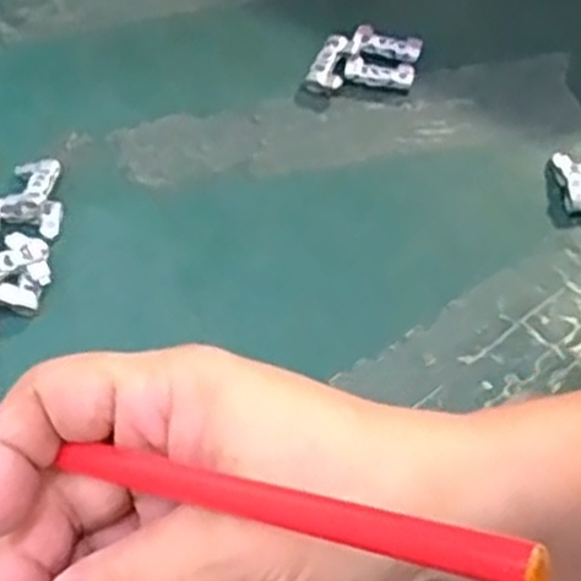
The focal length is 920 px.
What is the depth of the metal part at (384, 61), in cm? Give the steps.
Edge pixels: (347, 55), (416, 73)
Physical size ≈ 3.1 cm
Apparent size = √((416 − 347)² + (73 − 55)²) = 71 px
Distance = focal length × physical size ÷ apparent size = 920 × 3.1 ÷ 71 = 40.2 cm
